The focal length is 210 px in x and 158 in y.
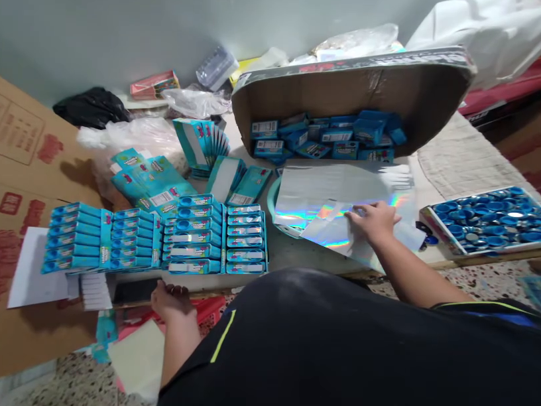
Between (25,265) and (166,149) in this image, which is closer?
(25,265)

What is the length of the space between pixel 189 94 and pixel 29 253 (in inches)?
34.87

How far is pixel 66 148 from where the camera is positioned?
659 millimetres

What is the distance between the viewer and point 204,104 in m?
0.874

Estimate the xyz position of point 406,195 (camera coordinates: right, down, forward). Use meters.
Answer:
(0.355, -0.026, 0.618)

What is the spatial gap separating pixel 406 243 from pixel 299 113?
0.616 m

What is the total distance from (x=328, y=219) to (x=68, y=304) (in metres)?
0.809

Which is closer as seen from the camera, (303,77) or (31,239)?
(31,239)

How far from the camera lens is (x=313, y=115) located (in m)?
0.745

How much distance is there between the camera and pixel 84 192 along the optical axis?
2.189ft

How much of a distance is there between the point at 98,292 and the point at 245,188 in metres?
0.652

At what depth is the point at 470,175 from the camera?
2.384 feet

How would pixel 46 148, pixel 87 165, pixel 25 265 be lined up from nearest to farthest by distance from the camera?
pixel 25 265 < pixel 46 148 < pixel 87 165

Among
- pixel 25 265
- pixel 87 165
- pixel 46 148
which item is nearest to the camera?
pixel 25 265

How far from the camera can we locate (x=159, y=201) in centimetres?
70.7

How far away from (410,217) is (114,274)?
97.2 centimetres

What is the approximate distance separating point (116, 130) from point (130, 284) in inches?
26.86

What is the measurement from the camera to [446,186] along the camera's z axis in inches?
28.32

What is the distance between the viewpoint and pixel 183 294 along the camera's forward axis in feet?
1.547

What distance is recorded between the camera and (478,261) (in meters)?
0.622

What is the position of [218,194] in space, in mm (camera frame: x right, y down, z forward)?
(-186, -40, 729)

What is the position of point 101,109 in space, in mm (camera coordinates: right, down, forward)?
(-710, -522, 822)

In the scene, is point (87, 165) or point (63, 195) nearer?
point (63, 195)
